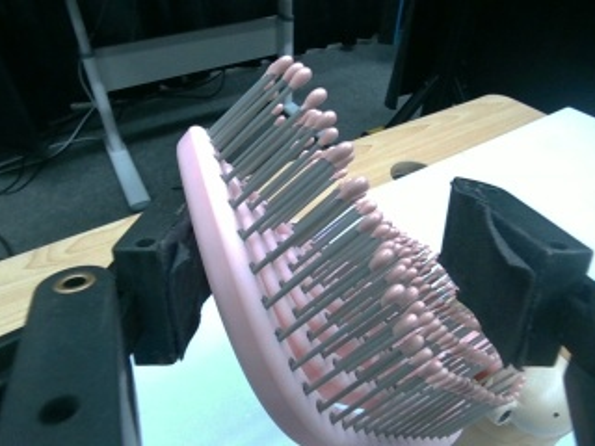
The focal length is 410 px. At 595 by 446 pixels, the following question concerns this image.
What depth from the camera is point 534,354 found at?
7.9 centimetres

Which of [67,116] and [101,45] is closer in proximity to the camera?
[101,45]

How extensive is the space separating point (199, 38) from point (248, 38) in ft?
0.650

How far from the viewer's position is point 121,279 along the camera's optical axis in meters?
0.073

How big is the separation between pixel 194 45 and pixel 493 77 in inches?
41.63

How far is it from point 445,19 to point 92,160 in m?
1.386

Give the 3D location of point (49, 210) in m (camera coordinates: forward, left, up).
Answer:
(1.385, 0.849, 0.041)

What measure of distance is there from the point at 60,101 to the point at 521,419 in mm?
1878

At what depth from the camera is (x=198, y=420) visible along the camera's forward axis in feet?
0.710

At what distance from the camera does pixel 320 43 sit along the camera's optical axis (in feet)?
7.361

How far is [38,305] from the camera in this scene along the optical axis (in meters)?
0.065

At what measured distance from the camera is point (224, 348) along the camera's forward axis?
24.9 cm

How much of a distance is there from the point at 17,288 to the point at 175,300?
287 mm

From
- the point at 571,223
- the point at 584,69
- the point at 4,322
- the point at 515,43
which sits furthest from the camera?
the point at 515,43

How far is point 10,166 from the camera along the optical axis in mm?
1561

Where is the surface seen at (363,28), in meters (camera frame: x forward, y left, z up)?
(2.276, -0.375, 1.102)

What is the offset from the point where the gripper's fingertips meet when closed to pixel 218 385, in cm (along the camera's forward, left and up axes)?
(12.3, 5.1, -9.8)

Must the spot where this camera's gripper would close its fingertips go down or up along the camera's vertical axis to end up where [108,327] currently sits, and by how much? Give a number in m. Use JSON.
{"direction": "down", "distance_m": 0.020}

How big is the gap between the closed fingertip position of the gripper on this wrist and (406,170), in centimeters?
32.9

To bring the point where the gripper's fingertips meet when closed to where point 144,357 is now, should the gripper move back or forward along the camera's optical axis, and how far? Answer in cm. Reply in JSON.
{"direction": "back", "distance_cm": 2.9}

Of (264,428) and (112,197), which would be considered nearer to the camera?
(264,428)

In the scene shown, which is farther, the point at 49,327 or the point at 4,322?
the point at 4,322

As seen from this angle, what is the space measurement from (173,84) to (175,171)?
652 millimetres

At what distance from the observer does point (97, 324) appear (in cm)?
6.1

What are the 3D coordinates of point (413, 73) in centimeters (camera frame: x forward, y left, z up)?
(139.3, -40.4, 52.0)

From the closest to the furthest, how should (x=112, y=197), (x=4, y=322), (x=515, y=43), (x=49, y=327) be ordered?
(x=49, y=327), (x=4, y=322), (x=515, y=43), (x=112, y=197)

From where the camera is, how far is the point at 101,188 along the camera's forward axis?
1.476 meters
